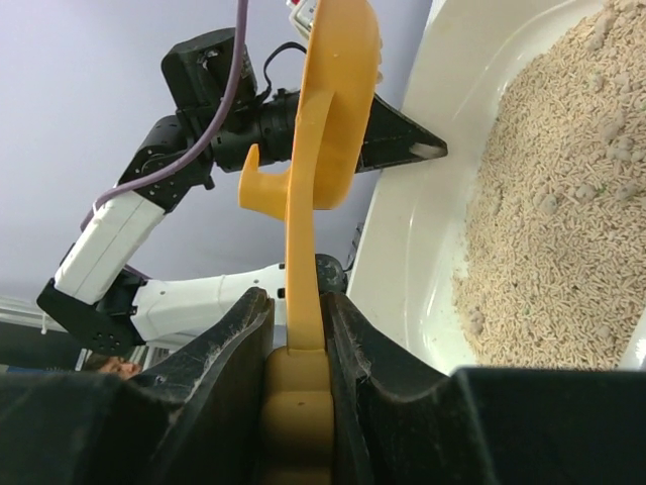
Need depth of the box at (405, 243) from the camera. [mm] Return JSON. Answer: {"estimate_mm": 430}
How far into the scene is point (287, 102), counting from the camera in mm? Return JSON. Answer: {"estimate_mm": 391}
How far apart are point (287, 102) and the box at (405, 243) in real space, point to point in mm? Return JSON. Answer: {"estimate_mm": 173}
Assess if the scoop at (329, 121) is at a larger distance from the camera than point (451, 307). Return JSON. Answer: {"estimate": false}
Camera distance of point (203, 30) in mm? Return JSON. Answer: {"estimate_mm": 693}
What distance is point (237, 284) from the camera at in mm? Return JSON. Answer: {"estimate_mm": 529}
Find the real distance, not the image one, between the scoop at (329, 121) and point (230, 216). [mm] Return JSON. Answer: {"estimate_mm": 651}
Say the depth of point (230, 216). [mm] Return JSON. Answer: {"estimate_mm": 805}
